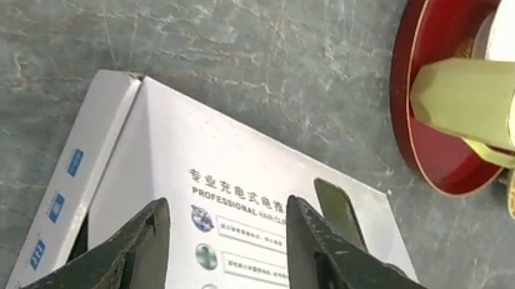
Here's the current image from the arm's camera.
Which way along the image's horizontal axis does the box @ 143,144 need to go to meet the pale yellow mug? Reply with left or right.
right
Is the box @ 143,144 farther from the camera than the pale yellow mug? Answer farther if so, closer if not.
closer
